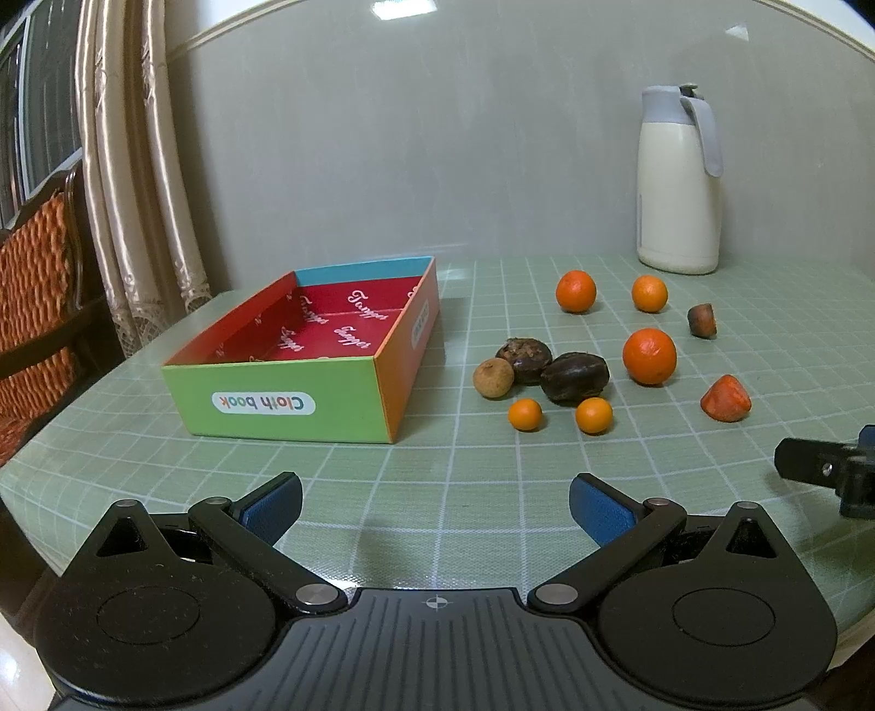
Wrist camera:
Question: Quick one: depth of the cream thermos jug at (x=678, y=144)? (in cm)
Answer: about 38.4 cm

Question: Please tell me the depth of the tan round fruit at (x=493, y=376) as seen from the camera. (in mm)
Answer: about 257 mm

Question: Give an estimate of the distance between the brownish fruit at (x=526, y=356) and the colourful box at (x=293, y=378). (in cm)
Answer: about 15.1 cm

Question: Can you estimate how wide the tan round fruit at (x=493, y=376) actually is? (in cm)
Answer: about 2.7 cm

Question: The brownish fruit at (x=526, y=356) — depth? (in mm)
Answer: about 271 mm

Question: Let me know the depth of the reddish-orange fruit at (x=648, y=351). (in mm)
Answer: about 242 mm

